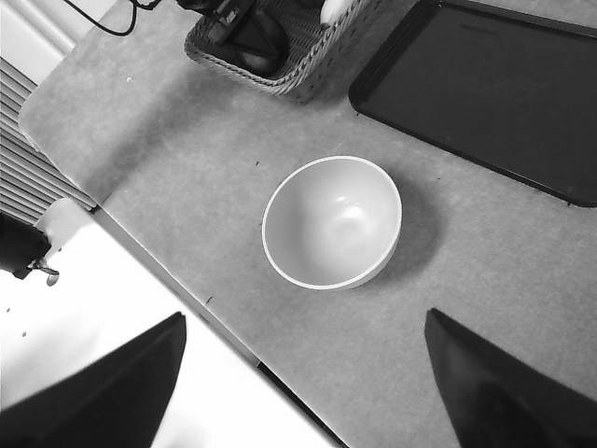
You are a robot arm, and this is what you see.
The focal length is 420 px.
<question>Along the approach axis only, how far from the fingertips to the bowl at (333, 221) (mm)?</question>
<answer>270</answer>
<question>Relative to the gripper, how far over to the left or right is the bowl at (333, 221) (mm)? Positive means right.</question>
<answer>26</answer>
